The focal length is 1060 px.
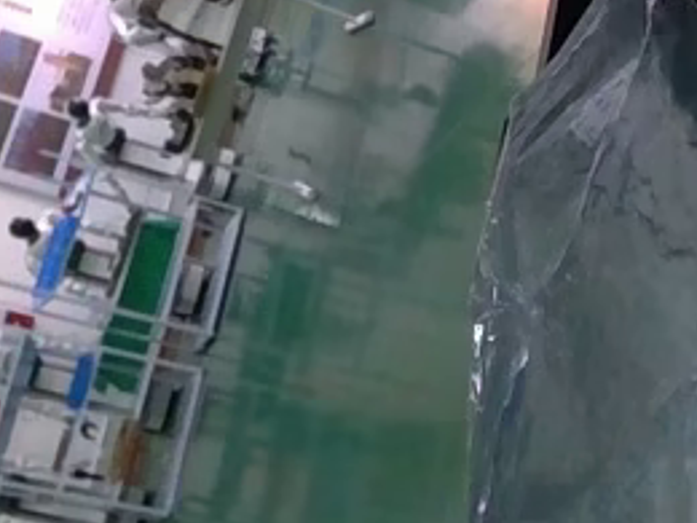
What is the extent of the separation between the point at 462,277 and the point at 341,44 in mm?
2626

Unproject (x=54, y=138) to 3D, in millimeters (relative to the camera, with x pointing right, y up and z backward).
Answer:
(-1953, 836, -7169)

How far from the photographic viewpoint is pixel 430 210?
355.5 centimetres

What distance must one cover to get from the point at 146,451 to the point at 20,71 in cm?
271.1

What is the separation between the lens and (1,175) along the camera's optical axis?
7.081 meters

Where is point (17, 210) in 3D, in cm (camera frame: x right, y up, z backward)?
(-216.6, 34.7, -710.3)

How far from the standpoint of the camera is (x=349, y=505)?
137.54 inches

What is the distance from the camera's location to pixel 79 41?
7288mm

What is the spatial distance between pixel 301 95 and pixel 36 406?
2.438m

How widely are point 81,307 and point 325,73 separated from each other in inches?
87.03

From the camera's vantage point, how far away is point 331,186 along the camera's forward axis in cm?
488.2

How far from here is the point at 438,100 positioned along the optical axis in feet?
12.512

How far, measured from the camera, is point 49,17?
286.26 inches

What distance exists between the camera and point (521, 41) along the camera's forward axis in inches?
125.99

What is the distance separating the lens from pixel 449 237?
331.8 centimetres

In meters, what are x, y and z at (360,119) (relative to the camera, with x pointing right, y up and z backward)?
(0.059, 0.642, -4.711)
